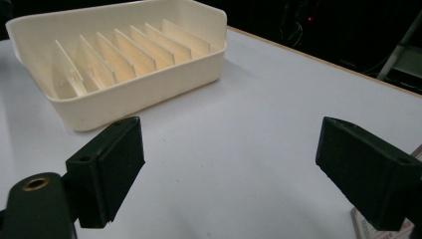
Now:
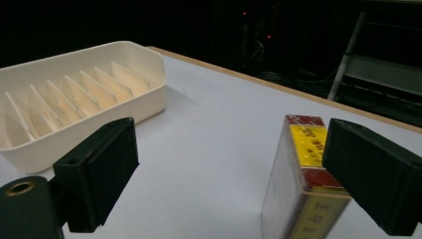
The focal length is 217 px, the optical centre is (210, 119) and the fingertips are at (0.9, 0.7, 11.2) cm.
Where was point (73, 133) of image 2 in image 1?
[125, 92]
